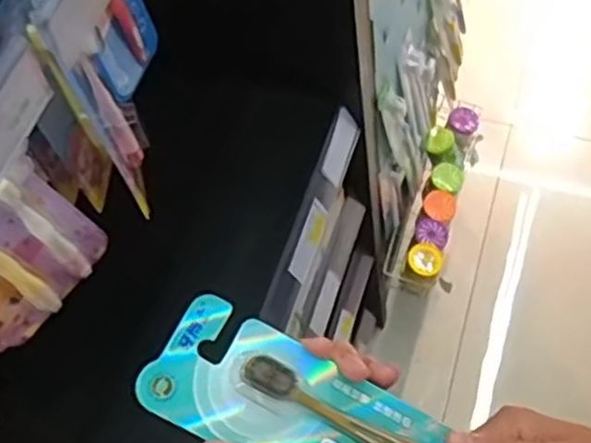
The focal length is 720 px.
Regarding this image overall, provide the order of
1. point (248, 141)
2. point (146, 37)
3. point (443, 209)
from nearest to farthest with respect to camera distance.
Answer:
1. point (146, 37)
2. point (248, 141)
3. point (443, 209)

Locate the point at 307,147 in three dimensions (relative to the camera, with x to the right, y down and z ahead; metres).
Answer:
(0.019, -0.103, 1.019)

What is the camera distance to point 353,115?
91.4 cm

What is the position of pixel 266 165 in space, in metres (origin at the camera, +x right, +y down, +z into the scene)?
(-0.038, -0.079, 1.036)

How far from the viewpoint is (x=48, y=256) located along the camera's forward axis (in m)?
0.536

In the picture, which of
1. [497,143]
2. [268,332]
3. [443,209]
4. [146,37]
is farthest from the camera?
[497,143]

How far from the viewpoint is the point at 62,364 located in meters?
1.037

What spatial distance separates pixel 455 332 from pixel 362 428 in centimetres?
123.5

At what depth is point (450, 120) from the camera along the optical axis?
1483mm

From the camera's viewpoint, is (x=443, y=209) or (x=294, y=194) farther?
(x=443, y=209)

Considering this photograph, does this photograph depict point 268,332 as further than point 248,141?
No

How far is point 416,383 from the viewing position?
4.961ft

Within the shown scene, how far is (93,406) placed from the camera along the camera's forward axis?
1.054m

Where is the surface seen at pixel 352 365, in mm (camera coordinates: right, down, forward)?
(29, 73, 365)

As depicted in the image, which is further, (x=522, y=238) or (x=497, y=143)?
(x=497, y=143)

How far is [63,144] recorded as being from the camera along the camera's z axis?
53.1 centimetres

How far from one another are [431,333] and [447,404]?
6.04 inches

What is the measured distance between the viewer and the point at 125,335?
3.505ft

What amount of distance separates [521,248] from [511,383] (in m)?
0.300

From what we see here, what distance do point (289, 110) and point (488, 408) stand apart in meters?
0.867

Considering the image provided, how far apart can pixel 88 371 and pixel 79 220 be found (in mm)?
562

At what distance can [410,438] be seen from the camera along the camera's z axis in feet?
1.191

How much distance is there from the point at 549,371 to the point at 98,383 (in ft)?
3.219
